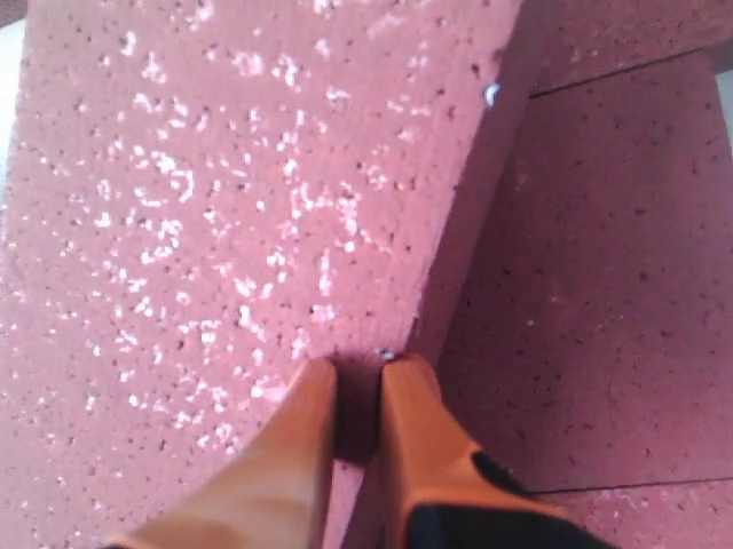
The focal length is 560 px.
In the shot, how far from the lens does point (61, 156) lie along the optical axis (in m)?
0.14

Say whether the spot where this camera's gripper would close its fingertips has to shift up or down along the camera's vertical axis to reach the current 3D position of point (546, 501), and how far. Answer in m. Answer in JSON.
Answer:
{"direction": "down", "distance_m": 0.042}

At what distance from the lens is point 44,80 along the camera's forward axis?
0.14m

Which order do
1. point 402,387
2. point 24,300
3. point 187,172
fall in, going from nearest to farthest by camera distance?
point 402,387
point 187,172
point 24,300

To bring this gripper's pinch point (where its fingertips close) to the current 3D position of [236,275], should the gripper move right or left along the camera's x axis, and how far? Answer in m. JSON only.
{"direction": "left", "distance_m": 0.028}

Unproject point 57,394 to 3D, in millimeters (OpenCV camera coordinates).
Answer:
(-81, 38, 150)

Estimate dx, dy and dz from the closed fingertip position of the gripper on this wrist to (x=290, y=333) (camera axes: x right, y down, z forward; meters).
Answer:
(-0.016, -0.014, 0.002)

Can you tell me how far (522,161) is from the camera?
16.1 centimetres

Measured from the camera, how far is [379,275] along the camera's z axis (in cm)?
11.3

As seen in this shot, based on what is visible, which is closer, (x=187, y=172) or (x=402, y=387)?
(x=402, y=387)

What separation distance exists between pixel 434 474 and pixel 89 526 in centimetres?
12.3

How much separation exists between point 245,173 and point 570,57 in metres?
0.10

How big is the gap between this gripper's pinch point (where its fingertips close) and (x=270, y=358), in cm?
2.2

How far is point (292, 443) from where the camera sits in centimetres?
8.2

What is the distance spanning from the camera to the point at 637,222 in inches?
6.05

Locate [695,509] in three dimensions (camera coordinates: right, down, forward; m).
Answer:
(0.090, 0.071, 0.155)

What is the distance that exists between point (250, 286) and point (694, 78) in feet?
0.41

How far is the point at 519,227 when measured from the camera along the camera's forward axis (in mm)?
163

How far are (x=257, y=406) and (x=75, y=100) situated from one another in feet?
0.27

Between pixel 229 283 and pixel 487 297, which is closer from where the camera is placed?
pixel 229 283

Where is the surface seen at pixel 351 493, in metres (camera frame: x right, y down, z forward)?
(-0.003, 0.051, 0.120)

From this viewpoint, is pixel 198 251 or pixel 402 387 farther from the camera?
pixel 198 251

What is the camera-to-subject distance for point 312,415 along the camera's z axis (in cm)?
9.0

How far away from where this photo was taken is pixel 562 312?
0.531 feet

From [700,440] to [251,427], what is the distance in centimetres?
12.0

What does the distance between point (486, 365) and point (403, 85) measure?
0.315 feet

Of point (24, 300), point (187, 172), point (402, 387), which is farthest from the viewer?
point (24, 300)
